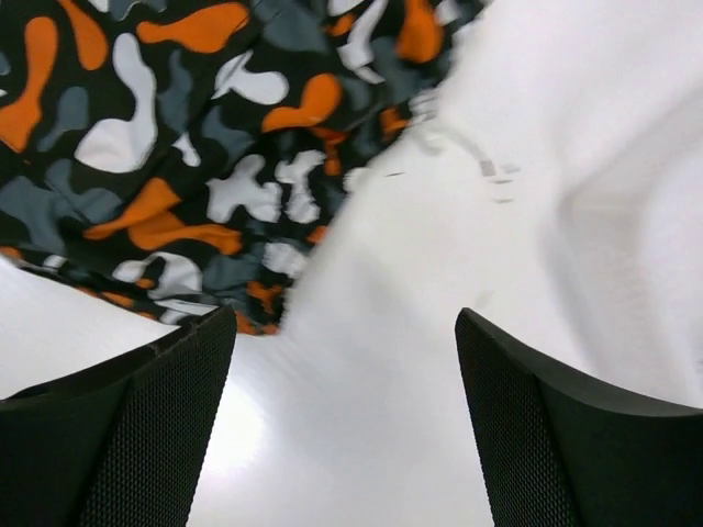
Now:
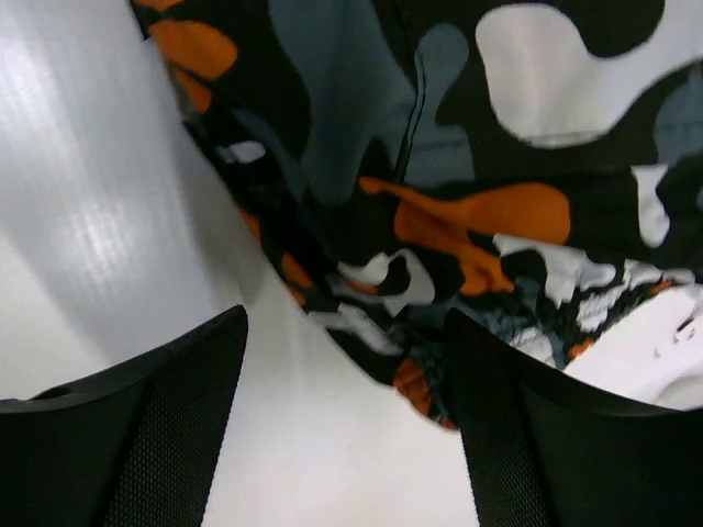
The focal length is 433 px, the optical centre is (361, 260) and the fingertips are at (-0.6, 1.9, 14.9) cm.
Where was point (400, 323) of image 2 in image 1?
[205, 294]
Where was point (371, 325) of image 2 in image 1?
[191, 304]
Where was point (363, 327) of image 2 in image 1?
[188, 308]
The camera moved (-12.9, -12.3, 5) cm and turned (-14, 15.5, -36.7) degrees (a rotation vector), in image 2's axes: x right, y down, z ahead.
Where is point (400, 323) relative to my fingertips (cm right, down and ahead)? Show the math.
Match in image 1: (205, 294)
Lens distortion: small
Without the rotation = (205, 294) rotated by (14, -15.5, 36.7) degrees = (102, 29)
Parallax in x = 102 - 400 = -298 px
Pixels from centre = 102 - 361 = -259 px
Depth = (focal length * move right - pixels from centre * move ahead) / parallax = (433 * (-12.9) - (-259) * 5) / (-298) = (-5585.7 - (-1295)) / (-298) = -4290.7 / (-298) = 14.4 cm
Right of the camera = (x - centre x) * depth / focal length = (400 - 361) * 14.4 / 433 = 1.3 cm
Down from the camera = (y - centre y) * depth / focal length = (323 - 260) * 14.4 / 433 = 2.1 cm
From the fingertips = (right, down, depth) - fingertips = (1.3, 2.1, 14.4) - (-0.6, 1.9, 14.9) = (1.9, 0.2, -0.5) cm
If I closed now, would that point be between the fingertips? yes
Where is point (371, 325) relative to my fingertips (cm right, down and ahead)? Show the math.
Match in image 1: (191, 304)
Lens distortion: small
Without the rotation = (191, 304) rotated by (14, -15.5, 36.7) degrees = (79, 27)
Parallax in y = 27 - 325 = -298 px
Pixels from centre = 27 - 260 = -233 px
Depth = (focal length * move down - pixels from centre * move ahead) / parallax = (433 * (-12.3) - (-233) * 5) / (-298) = (-5325.9 - (-1165)) / (-298) = -4160.9 / (-298) = 14.0 cm
Right of the camera = (x - centre x) * depth / focal length = (371 - 361) * 14.0 / 433 = 0.3 cm
Down from the camera = (y - centre y) * depth / focal length = (325 - 260) * 14.0 / 433 = 2.1 cm
From the fingertips = (right, down, depth) - fingertips = (0.3, 2.1, 14.0) - (-0.6, 1.9, 14.9) = (0.9, 0.2, -0.9) cm
If I closed now, would that point be between the fingertips? yes
